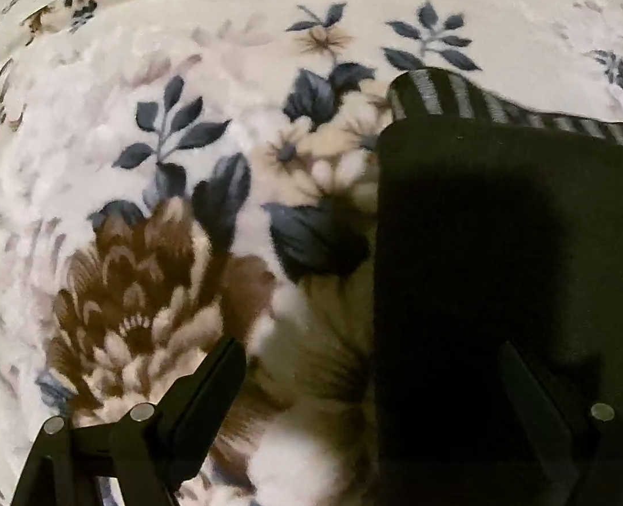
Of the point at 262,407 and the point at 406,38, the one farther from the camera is the point at 406,38.
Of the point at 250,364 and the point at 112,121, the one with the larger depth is the point at 112,121.
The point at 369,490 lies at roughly 13.7 cm from the camera.
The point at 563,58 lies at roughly 17.8 cm from the camera.
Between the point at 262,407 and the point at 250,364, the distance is 2.1 cm.
